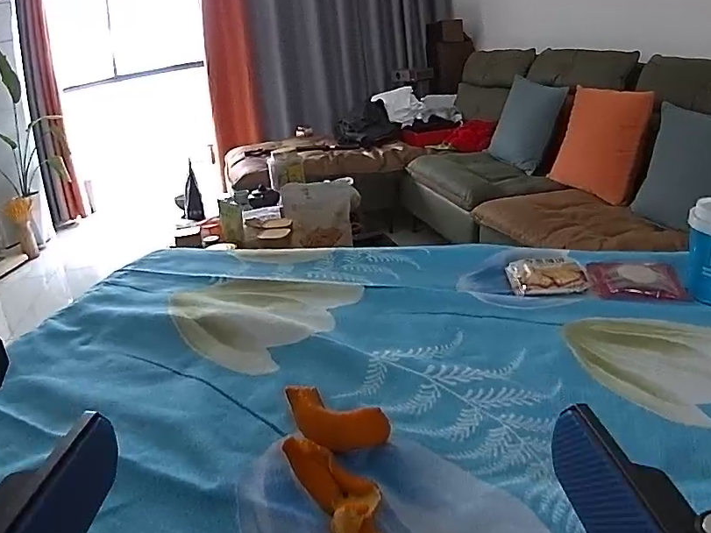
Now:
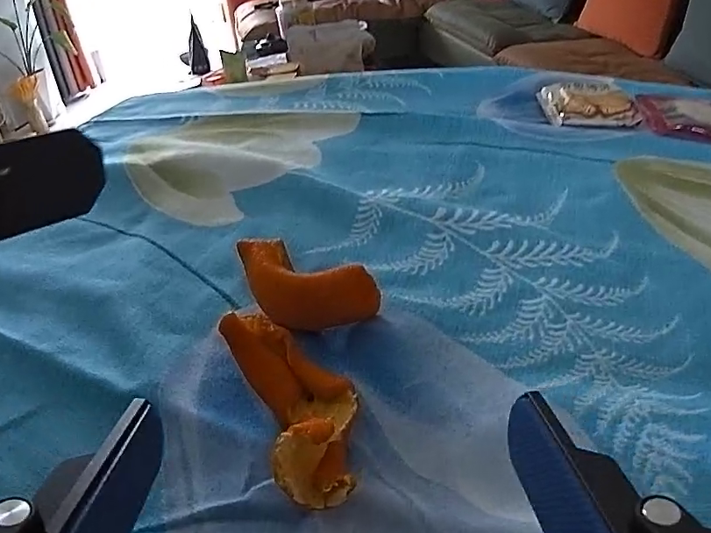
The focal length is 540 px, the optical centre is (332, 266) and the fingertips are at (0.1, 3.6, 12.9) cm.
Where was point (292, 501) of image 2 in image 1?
out of view
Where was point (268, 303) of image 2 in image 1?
[309, 432]
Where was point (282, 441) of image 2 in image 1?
[337, 513]
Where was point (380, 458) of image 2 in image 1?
[395, 530]
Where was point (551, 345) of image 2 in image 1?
[509, 459]
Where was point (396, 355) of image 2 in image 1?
[401, 469]
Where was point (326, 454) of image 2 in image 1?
[363, 523]
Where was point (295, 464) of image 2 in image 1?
[345, 527]
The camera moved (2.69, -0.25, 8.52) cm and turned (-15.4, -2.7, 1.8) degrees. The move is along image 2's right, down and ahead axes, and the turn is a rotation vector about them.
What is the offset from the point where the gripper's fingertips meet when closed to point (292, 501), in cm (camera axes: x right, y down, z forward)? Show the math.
In image 1: out of view, so can't triangulate
Depth by eye ~ 13.9 cm
Right of the camera ~ -1.1 cm
Down from the camera ~ 6.5 cm
Offset = (right, down, depth) - fingertips = (-1.1, 6.5, 13.9) - (0.1, 3.6, 12.9) = (-1.2, 2.9, 1.0) cm
If I closed now, would that point be between the fingertips? no
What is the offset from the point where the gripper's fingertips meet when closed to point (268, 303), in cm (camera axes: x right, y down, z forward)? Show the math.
In image 1: (309, 432)
Lens distortion: small
With the camera's turn undone = (309, 432) rotated by (15.4, 2.7, -1.8) degrees = (338, 282)
Parallax in x = 338 - 268 = 70 px
Pixels from centre = 338 - 332 = 6 px
Depth = (focal length * move right - pixels from centre * move ahead) / parallax = (540 * 2.69 - 6 * 8.52) / 70 = (1452.6 - 51.12) / 70 = 1401.48 / 70 = 20.0 cm
Right of the camera = (x - centre x) * depth / focal length = (268 - 332) * 20.0 / 540 = -2.4 cm
Down from the camera = (y - centre y) * depth / focal length = (303 - 266) * 20.0 / 540 = 1.4 cm
Offset = (right, down, depth) - fingertips = (-2.4, 1.4, 20.0) - (0.1, 3.6, 12.9) = (-2.5, -2.2, 7.1) cm
If I closed now, would that point be between the fingertips? no
